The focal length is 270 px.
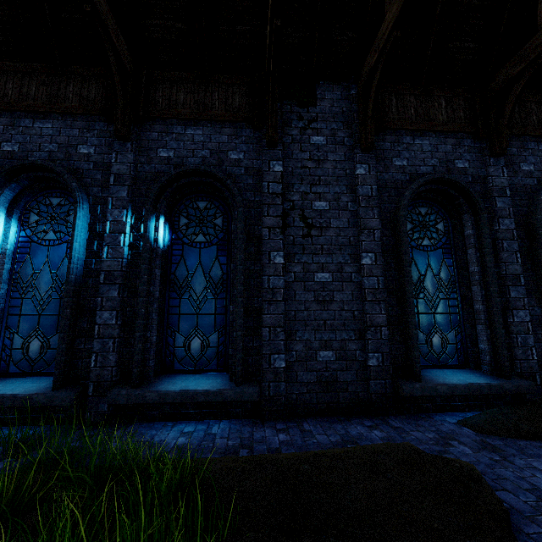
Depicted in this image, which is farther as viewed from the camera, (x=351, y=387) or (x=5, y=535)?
(x=351, y=387)

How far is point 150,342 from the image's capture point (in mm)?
4875

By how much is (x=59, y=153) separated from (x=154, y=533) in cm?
643

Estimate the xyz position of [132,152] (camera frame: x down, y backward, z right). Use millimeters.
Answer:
(-2376, -5449, -2784)

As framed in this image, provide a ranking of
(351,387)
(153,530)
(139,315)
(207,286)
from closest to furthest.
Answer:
1. (153,530)
2. (139,315)
3. (351,387)
4. (207,286)

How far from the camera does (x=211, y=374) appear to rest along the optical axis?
5.23 m

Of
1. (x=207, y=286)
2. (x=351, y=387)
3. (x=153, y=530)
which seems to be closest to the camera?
(x=153, y=530)

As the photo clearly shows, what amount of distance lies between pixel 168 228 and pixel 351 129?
4.54 meters

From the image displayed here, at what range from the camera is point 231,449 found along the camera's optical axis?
3730 mm

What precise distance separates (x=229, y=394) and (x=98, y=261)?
3.45 metres

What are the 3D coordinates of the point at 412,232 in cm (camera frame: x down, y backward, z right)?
(-87, -611, 320)

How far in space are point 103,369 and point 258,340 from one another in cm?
275

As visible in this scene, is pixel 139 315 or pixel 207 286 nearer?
pixel 139 315

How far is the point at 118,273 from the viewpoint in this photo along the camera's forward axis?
16.5 feet

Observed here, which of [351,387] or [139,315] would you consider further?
[351,387]

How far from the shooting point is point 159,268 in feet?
17.2

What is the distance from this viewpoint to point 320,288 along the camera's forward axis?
5336 millimetres

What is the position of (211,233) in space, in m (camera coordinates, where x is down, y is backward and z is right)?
(-0.80, -5.77, -1.27)

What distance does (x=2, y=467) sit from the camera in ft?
10.9

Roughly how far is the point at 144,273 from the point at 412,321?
5.01m

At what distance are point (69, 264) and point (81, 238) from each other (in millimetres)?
543

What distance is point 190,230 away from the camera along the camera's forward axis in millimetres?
5746

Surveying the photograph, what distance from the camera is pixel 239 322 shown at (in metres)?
4.84
